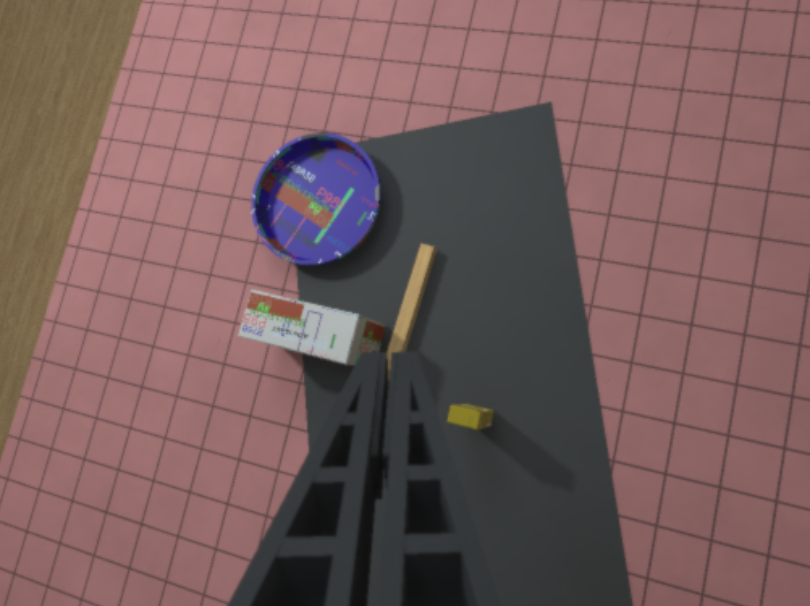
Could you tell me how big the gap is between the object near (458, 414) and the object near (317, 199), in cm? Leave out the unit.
13.8
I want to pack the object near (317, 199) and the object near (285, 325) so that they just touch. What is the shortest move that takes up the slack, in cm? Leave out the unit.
2.8
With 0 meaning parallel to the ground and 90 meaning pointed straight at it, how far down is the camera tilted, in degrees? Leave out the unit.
72
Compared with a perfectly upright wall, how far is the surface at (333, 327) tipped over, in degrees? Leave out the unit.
90
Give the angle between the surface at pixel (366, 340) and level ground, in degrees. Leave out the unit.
90
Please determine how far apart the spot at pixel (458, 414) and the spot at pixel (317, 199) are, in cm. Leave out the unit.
20.9
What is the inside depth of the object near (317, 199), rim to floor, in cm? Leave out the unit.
1.4
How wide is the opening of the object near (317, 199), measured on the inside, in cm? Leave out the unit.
9.7
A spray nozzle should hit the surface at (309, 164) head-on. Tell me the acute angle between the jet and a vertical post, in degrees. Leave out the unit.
0
